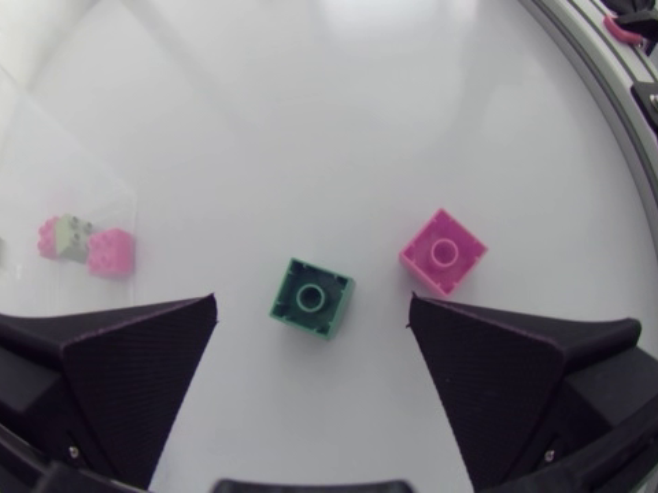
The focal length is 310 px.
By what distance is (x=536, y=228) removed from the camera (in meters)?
0.150

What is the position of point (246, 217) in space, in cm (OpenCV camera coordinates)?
(-5.0, -1.8, 18.4)

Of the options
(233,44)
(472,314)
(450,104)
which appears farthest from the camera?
(233,44)

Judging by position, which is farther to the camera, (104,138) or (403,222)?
(104,138)

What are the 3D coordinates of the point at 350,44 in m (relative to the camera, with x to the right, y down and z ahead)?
(0.018, -0.155, 0.203)

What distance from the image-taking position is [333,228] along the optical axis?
0.565 feet

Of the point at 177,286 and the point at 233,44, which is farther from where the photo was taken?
the point at 233,44

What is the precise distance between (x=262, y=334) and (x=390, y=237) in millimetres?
88

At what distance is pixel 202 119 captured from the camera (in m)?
0.212

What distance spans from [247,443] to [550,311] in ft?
0.612

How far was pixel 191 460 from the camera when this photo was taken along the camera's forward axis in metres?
0.154

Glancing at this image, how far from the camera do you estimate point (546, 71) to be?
0.168m

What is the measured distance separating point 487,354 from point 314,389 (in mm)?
109

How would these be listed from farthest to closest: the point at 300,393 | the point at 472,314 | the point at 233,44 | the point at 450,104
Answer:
the point at 233,44
the point at 450,104
the point at 300,393
the point at 472,314

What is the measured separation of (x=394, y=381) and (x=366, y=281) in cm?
5.5

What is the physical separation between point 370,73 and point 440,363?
0.188m

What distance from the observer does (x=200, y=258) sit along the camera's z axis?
0.603ft

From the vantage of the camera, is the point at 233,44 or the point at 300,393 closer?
the point at 300,393

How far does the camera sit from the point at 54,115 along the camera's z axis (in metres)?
0.292

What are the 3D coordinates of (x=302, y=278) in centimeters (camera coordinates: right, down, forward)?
(-1.3, 1.6, 15.5)

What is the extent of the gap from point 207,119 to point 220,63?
65mm

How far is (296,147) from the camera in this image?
18.8 centimetres

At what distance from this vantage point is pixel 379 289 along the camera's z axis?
16.0 centimetres
